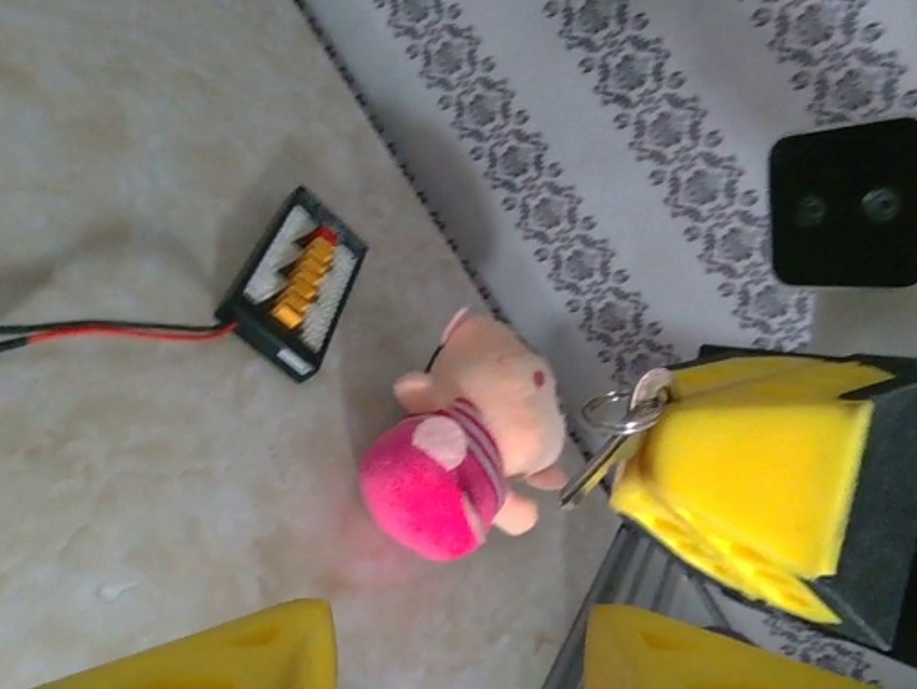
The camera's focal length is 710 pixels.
Pulling the small black board at [292, 283] to centre it in the picture: is the trailing edge its right or left side?
Left

Poking the small black board at [292, 283] so it moves away from the image's vertical centre line: right or left side?
Right

